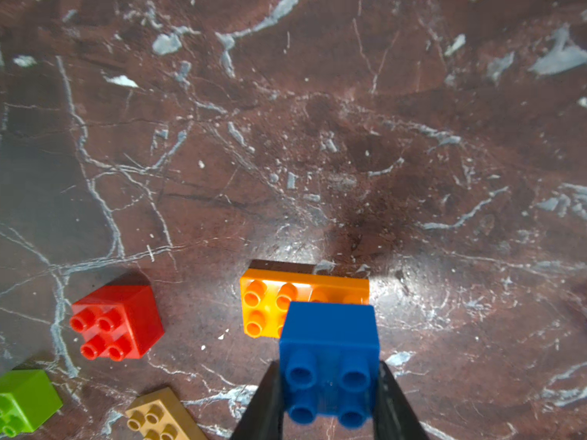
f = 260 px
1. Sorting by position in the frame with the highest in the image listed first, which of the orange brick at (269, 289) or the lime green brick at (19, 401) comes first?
the orange brick
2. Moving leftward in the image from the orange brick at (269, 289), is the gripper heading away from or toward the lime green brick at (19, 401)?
toward
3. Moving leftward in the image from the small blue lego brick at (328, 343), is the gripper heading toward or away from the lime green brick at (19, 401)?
toward
